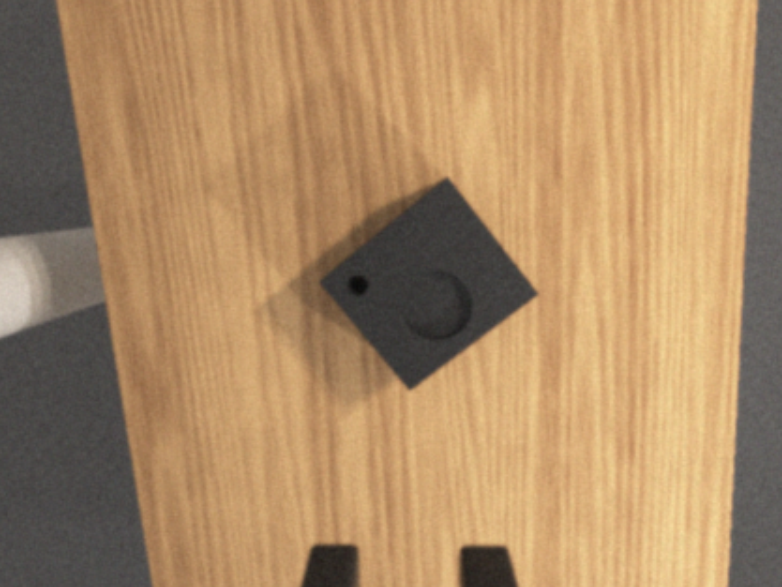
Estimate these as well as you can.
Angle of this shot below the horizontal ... 79 degrees
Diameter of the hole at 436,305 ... 51 millimeters
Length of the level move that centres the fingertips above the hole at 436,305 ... 21 millimeters
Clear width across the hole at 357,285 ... 15 millimeters
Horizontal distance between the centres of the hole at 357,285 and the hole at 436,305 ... 59 millimeters
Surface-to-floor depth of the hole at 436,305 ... 7 millimeters
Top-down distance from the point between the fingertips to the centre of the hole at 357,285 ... 44 millimeters
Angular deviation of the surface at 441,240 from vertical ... 90 degrees
